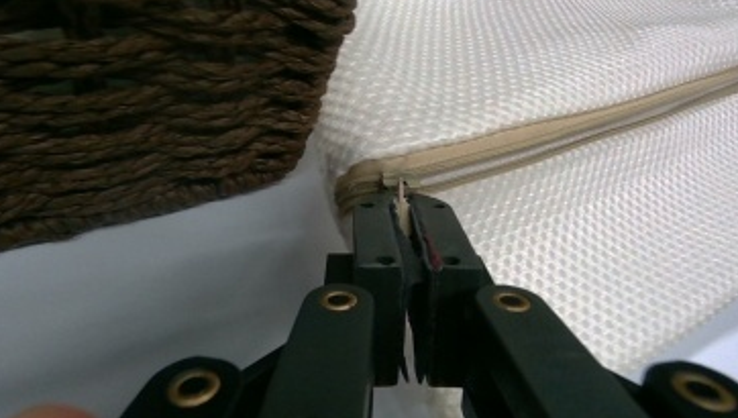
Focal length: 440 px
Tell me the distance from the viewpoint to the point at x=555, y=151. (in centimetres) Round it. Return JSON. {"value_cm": 17}
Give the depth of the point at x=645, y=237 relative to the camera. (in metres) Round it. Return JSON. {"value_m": 0.18}
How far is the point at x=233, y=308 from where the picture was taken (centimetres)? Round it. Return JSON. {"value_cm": 12}
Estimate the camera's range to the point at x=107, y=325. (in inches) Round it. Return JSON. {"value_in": 4}
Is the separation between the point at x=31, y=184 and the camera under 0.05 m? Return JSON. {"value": false}
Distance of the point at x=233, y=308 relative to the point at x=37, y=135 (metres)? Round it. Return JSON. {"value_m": 0.06}
